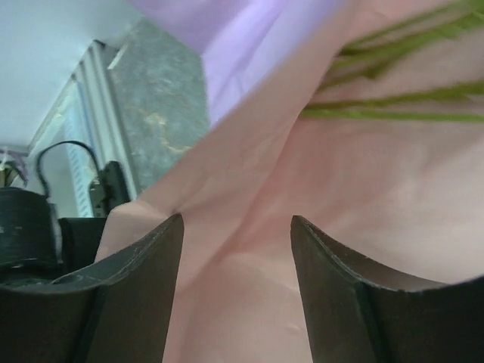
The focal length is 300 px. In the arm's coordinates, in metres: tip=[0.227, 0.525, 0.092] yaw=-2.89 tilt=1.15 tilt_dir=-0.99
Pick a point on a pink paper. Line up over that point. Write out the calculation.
Pink paper: pixel (394, 189)
Where the gripper would land: (301, 226)
Offset right in the picture ≈ 0.062 m
Offset up in the picture ≈ 0.020 m
Picture right, in the arm's axes = (cos(yaw), sin(yaw)) = (cos(-2.89), sin(-2.89)) = (-0.969, -0.249)
Picture up, in the arm's axes = (-sin(yaw), cos(yaw)) = (0.249, -0.969)
Move = offset right · picture right + offset up · picture up = 0.062 · (-0.969, -0.249) + 0.020 · (0.249, -0.969) = (-0.055, -0.035) m
Goal = tip + move = (0.227, 0.525) + (-0.055, -0.035) = (0.172, 0.490) m
Length of the move = √((-0.055)² + (-0.035)²) = 0.065 m
Lined up to begin with (within 0.02 m)? 0.065 ≥ 0.02, so no
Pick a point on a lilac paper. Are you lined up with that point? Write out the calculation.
Lilac paper: pixel (240, 38)
Where the gripper would land: (301, 226)
Offset right in the picture ≈ -0.047 m
Offset up in the picture ≈ 0.168 m
Picture right, in the arm's axes = (cos(yaw), sin(yaw)) = (cos(-2.89), sin(-2.89)) = (-0.969, -0.249)
Picture up, in the arm's axes = (-sin(yaw), cos(yaw)) = (0.249, -0.969)
Move = offset right · picture right + offset up · picture up = -0.047 · (-0.969, -0.249) + 0.168 · (0.249, -0.969) = (0.087, -0.151) m
Goal = tip + move = (0.227, 0.525) + (0.087, -0.151) = (0.314, 0.374) m
Length of the move = √(0.087² + (-0.151)²) = 0.174 m
Lined up (within 0.02 m)? 0.174 ≥ 0.02, so no
